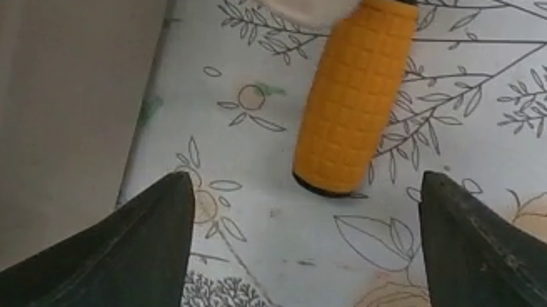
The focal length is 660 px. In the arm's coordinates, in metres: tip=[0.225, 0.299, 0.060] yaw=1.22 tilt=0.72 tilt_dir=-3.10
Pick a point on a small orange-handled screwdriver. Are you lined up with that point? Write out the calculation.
Small orange-handled screwdriver: at (364, 60)
Going straight down, the gripper lands at: (334, 162)
Error right in the picture ≈ 0.007 m
Error up in the picture ≈ 0.027 m
Picture right, in the arm's axes = (cos(yaw), sin(yaw)) = (cos(1.22), sin(1.22)) = (0.344, 0.939)
Picture up, in the arm's axes = (-sin(yaw), cos(yaw)) = (-0.939, 0.344)
Move = error right × picture right + error up × picture up = 0.007 × (0.344, 0.939) + 0.027 × (-0.939, 0.344) = (-0.023, 0.016) m
Goal = tip + move = (0.225, 0.299) + (-0.023, 0.016) = (0.202, 0.315) m
Length of the move = √((-0.023)² + 0.016²) = 0.028 m
Lined up (within 0.02 m)? 0.028 ≥ 0.02, so no
